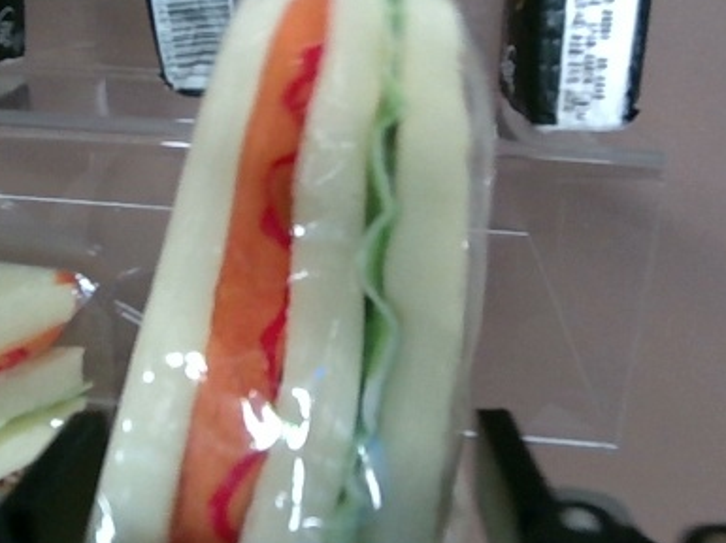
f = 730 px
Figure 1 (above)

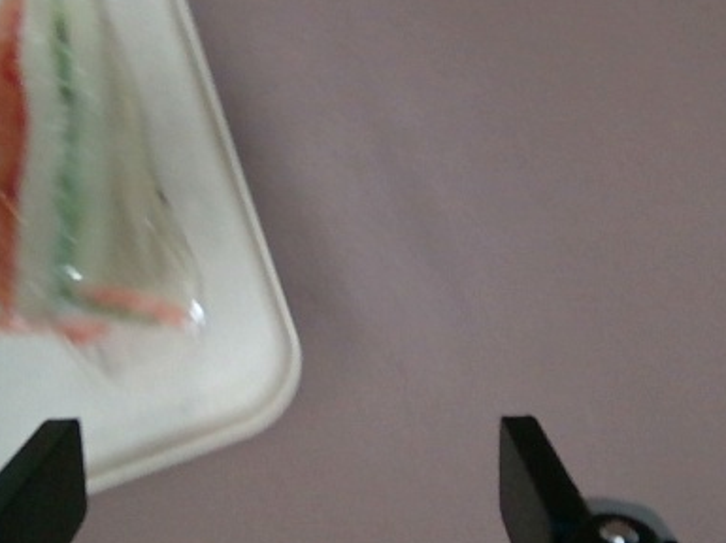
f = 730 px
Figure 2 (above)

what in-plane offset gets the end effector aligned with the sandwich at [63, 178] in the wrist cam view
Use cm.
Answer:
8.0 cm to the left; 4.2 cm up
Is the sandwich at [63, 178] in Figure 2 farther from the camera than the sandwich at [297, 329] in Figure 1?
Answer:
yes
